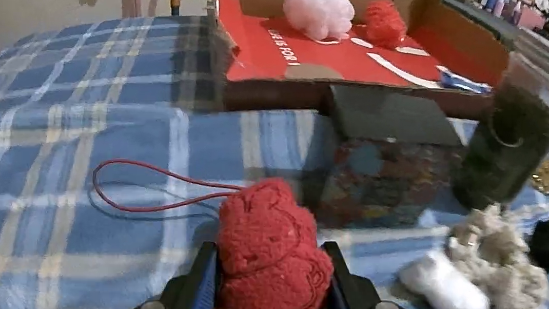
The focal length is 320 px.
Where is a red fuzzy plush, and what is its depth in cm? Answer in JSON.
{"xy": [274, 286], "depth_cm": 9.4}
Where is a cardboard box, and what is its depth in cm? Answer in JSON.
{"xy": [263, 63], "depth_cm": 29.7}
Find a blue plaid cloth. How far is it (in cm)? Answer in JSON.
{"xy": [10, 249], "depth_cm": 12.7}
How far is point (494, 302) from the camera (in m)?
0.123
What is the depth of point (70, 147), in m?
0.188
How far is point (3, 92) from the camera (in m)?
0.237
